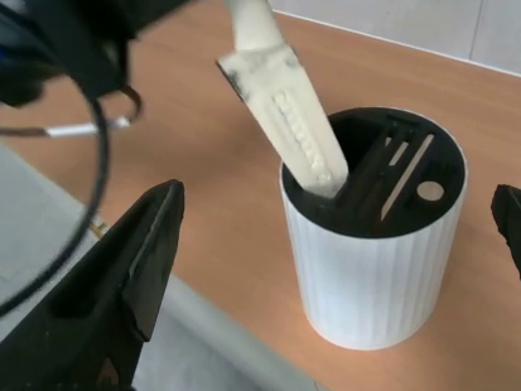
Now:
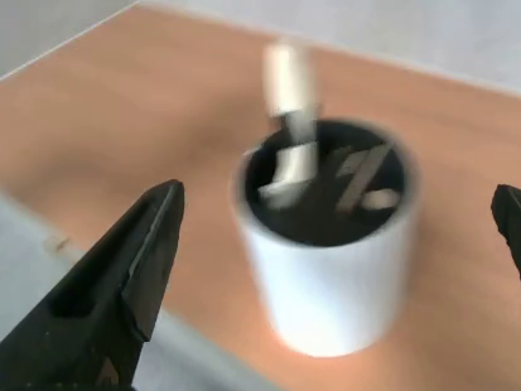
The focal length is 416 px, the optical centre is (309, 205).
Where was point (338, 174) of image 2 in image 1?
[384, 162]
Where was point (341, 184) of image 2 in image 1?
[387, 173]
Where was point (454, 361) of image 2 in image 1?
[491, 363]
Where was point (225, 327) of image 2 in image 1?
[254, 313]
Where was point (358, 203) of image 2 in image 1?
[405, 194]
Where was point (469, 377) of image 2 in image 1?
[507, 381]
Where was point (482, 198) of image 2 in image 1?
out of view
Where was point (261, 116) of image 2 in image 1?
hidden
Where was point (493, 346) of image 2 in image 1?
out of view
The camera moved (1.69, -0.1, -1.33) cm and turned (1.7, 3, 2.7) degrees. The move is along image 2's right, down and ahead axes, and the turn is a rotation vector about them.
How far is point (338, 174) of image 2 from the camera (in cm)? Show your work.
Same point in image 1: (384, 162)
Lens distortion: small
Corrected for the turn = (384, 162) rotated by (-1.7, -3, -2.7) degrees = (360, 172)
Shift in x = 360 - 338 = 22 px
Pixels from centre = 360 - 309 = 51 px
Depth = (focal length × move right - pixels from centre × move ahead) / shift = (416 × 1.69 - 51 × (-1.33)) / 22 = (703.04 - (-67.83)) / 22 = 770.87 / 22 = 35.0 cm
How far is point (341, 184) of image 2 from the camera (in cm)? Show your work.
Same point in image 1: (387, 173)
Lens distortion: small
Corrected for the turn = (387, 173) rotated by (-1.7, -3, -2.7) degrees = (363, 183)
Shift in x = 363 - 341 = 22 px
Pixels from centre = 363 - 309 = 54 px
Depth = (focal length × move right - pixels from centre × move ahead) / shift = (416 × 1.69 - 54 × (-1.33)) / 22 = (703.04 - (-71.82)) / 22 = 774.86 / 22 = 35.2 cm
